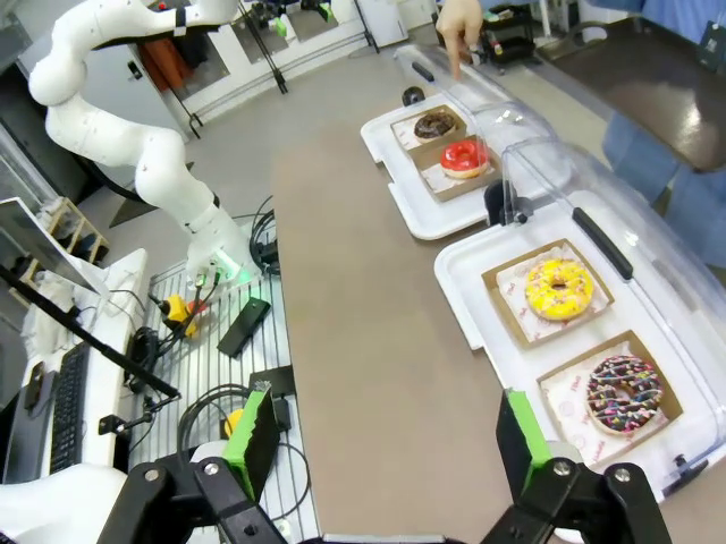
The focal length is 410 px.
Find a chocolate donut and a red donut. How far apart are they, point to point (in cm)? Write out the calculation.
Chocolate donut: at (624, 385), depth ≈ 38.6 cm
Red donut: at (465, 159), depth ≈ 72.2 cm
Gap across the image ≈ 35.8 cm
Depth gap = 72.2 - 38.6 = 33.6 cm
Straight-line distance = √(gap across the image² + depth gap²) = √(35.8² + 33.6²) = 49.1 cm
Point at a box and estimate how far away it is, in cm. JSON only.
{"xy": [563, 385], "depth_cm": 44.7}
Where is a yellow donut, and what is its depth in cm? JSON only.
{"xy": [560, 286], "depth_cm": 50.5}
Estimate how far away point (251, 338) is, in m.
0.888
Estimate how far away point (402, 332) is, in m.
0.591
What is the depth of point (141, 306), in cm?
107.3
